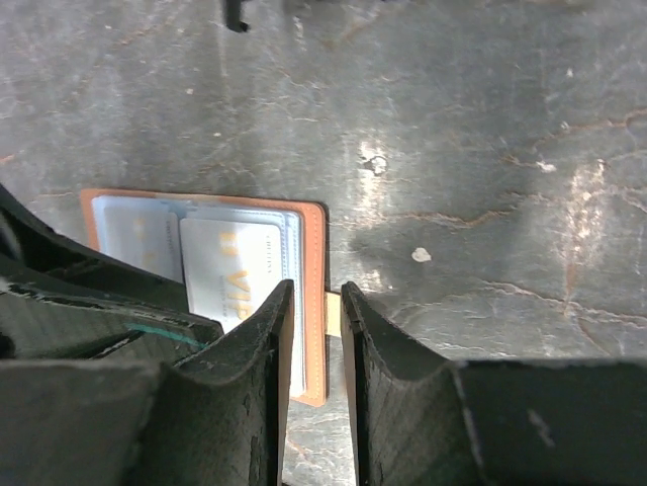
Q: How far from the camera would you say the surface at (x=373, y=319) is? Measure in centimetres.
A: I'd say 10.6 cm.
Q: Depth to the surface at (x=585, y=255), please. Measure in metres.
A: Around 0.138 m.
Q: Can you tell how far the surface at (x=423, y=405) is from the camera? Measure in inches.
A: 1.8 in from the camera.
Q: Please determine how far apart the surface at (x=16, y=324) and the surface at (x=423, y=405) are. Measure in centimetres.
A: 14.9 cm
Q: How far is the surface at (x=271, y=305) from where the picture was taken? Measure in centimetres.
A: Roughly 11.9 cm from the viewpoint.
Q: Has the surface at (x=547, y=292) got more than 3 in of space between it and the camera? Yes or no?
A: yes
